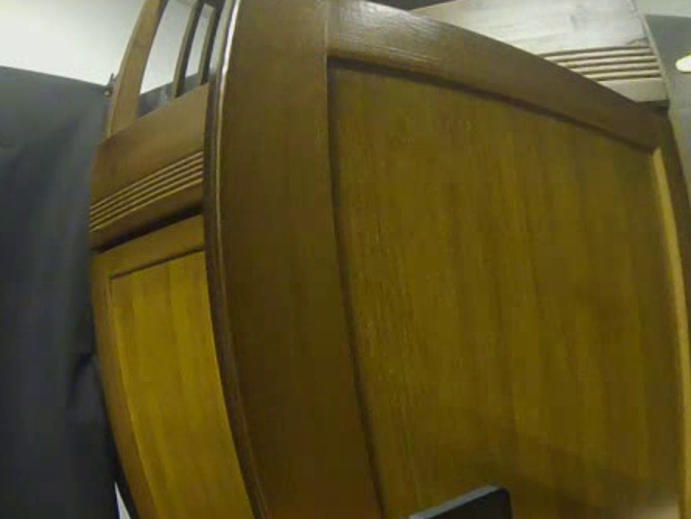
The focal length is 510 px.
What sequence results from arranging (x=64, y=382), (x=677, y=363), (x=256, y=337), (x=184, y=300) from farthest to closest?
(x=64, y=382), (x=184, y=300), (x=677, y=363), (x=256, y=337)

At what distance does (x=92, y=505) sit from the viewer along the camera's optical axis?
83.9 cm

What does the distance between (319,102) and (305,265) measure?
0.065 metres

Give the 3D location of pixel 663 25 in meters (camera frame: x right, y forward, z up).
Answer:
(0.763, 1.049, 0.804)

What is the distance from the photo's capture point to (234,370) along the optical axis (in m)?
0.136

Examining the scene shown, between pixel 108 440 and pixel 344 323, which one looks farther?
pixel 108 440

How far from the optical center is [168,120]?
18.35 inches

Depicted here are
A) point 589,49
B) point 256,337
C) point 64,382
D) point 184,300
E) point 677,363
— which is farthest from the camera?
point 64,382

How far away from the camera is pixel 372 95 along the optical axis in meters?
0.176

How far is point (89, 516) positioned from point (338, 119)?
105.1 cm

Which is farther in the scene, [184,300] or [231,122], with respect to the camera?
[184,300]

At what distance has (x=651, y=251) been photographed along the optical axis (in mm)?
239

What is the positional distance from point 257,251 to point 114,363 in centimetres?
38.3

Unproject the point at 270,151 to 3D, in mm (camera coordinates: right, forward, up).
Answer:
(-25, 155, 39)

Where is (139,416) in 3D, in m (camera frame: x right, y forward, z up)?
(-0.209, 0.438, -0.153)

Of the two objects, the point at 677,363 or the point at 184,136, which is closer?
the point at 677,363

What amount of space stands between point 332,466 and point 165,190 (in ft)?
1.222

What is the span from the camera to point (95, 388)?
0.942 m

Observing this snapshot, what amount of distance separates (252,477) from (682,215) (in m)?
0.286

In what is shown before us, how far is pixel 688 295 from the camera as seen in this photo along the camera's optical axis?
0.806 ft

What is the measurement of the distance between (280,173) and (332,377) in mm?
73

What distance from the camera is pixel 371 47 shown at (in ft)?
0.590

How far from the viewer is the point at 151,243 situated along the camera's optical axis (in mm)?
443
